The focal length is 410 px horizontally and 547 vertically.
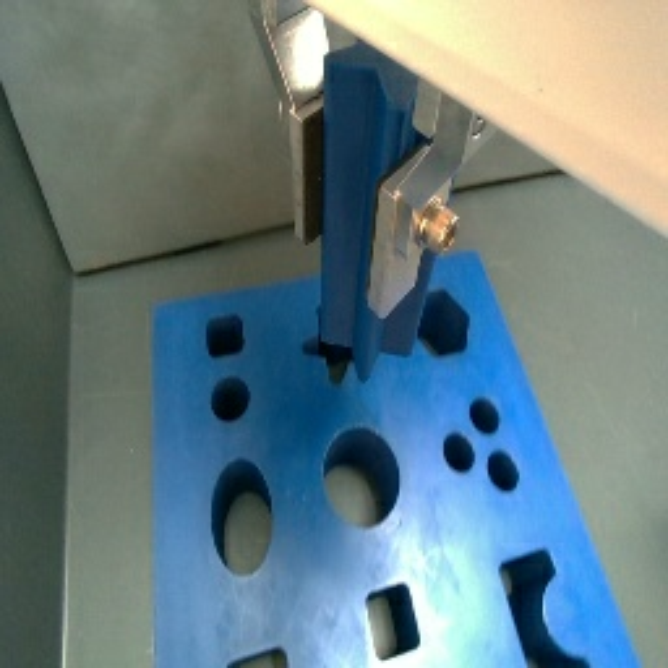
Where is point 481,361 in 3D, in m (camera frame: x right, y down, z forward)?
(0.100, 0.012, 0.264)

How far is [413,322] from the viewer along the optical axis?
17.3 centimetres

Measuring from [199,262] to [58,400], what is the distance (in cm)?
12.7

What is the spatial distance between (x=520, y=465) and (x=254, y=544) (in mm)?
164

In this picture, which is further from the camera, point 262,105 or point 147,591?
point 262,105

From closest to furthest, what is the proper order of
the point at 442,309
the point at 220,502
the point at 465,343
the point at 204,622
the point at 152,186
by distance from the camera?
1. the point at 204,622
2. the point at 220,502
3. the point at 465,343
4. the point at 442,309
5. the point at 152,186

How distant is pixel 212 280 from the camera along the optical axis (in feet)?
1.091

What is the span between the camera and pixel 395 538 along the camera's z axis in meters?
0.215

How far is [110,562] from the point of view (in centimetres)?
24.3

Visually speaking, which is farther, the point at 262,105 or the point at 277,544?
the point at 262,105

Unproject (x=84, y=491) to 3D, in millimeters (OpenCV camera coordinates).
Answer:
(-154, 74, 259)

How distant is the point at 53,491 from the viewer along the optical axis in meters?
0.249

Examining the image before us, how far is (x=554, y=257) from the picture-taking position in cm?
37.5

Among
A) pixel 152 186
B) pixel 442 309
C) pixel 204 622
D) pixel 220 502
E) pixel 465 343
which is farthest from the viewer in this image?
pixel 152 186

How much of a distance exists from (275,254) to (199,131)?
9.3 centimetres

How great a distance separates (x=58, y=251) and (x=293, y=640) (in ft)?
0.898

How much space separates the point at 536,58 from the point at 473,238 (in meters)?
0.328

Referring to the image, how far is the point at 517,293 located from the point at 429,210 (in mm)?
281

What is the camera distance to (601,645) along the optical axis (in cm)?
20.3

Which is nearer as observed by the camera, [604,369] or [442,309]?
[442,309]

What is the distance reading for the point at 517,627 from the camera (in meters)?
0.231

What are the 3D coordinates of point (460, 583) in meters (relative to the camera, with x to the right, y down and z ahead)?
(0.069, 0.095, 0.209)

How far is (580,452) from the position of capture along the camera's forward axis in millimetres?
298
